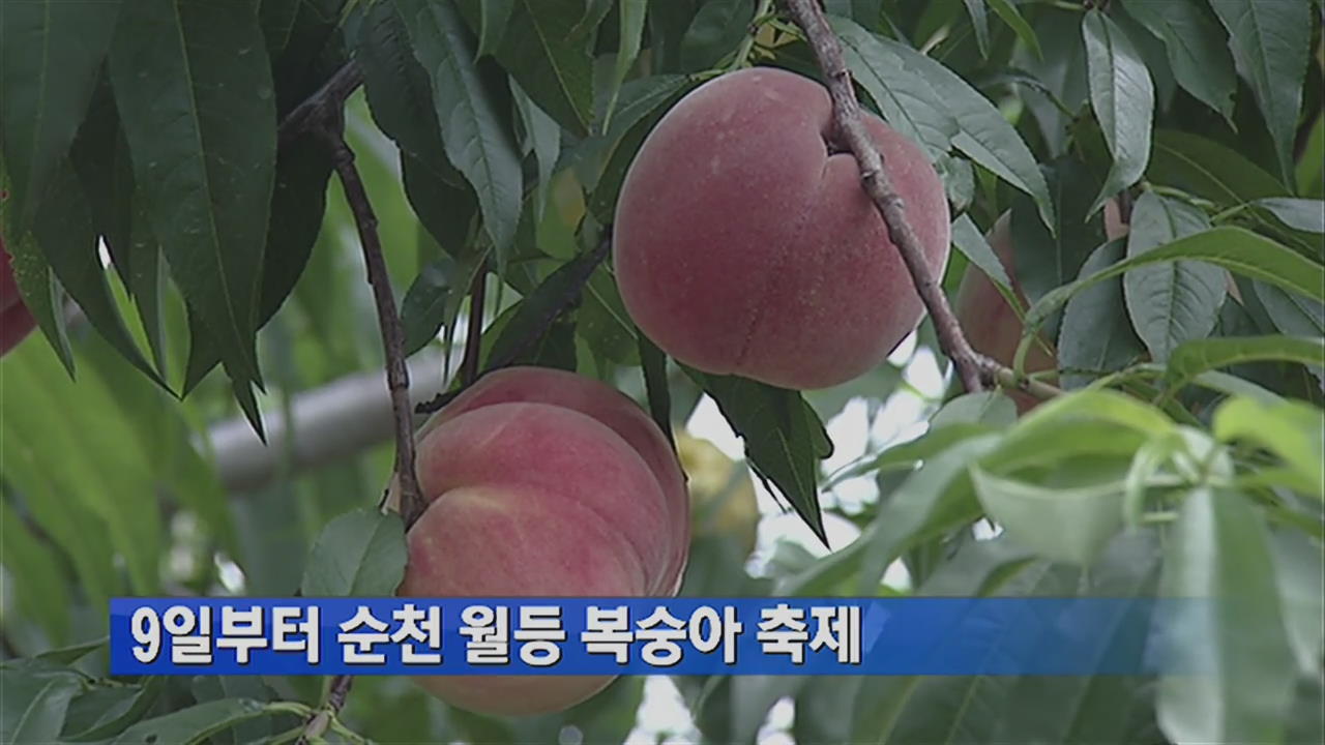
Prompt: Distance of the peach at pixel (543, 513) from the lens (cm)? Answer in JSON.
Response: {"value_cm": 74.5}

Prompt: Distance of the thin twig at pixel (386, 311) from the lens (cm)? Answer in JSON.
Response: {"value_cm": 78.5}

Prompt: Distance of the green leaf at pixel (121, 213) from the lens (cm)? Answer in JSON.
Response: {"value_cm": 75.7}

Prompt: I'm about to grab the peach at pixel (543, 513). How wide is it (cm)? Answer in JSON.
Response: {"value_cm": 8.7}

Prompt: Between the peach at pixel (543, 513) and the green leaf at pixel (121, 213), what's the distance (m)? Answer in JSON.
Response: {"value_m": 0.131}

